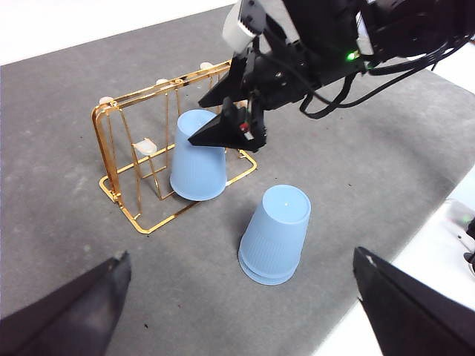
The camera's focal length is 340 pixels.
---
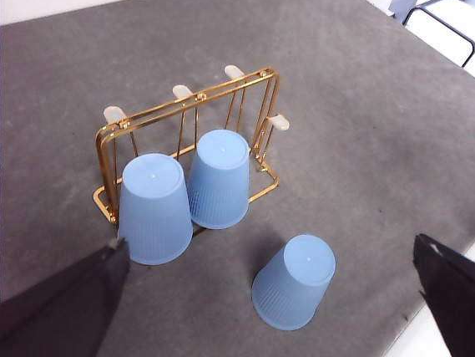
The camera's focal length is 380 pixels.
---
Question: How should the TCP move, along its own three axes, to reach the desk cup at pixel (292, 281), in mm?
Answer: right: 19; down: 177; forward: 204

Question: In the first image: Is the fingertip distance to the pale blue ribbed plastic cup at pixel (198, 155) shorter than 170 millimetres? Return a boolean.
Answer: False

